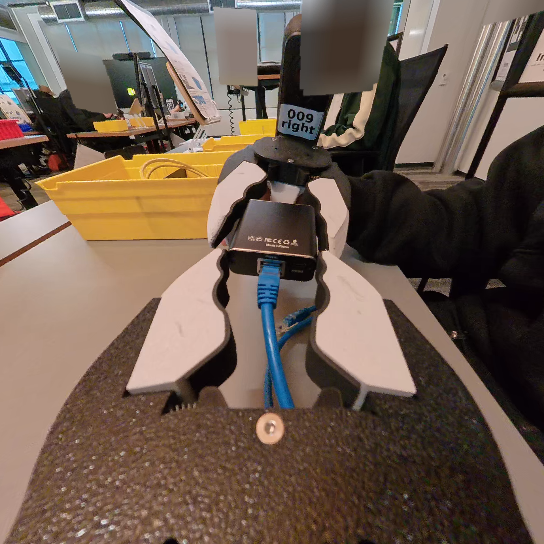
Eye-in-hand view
As seen in the photo, which lies farther from the camera: point (37, 159) or point (480, 173)?
=> point (37, 159)
Report the point-to-point distance between point (480, 173) and point (540, 331). Use centimetres. Just the number.
=> 364.8
What's the distance from my viewpoint to point (359, 299) in centimetres? Just the number.
=> 9.0
Checking: how far is point (540, 331) from my camera right now in centimetres? Just the number.
=> 19.6
Is the distance from the camera to point (242, 348) smaller than the distance from the camera to point (486, 188)?
=> yes
